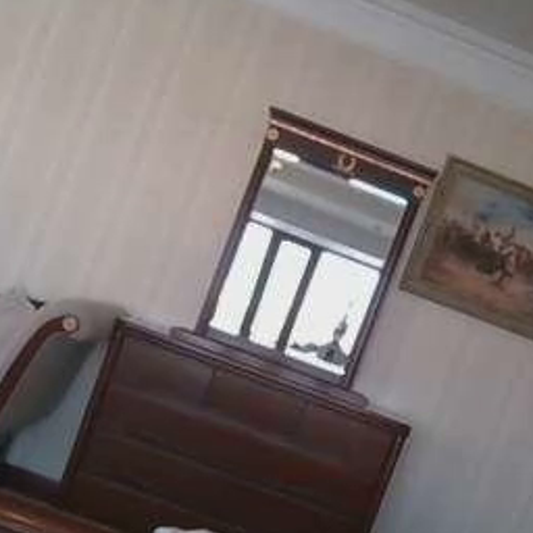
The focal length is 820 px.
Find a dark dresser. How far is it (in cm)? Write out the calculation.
Pixel: (194, 440)
Edges: (89, 409), (377, 507)
Size in the image = sqrt((377 - 89)**2 + (507 - 409)**2) = 304 px
True size ~ 112.2 cm
Depth = focal length * true size / size in the image = 820 * 112.2 / 304 = 302.6 cm
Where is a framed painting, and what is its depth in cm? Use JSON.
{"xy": [509, 255], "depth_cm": 351.0}
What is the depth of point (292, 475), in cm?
306.6
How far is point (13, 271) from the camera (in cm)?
338.2
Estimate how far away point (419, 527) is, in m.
3.591
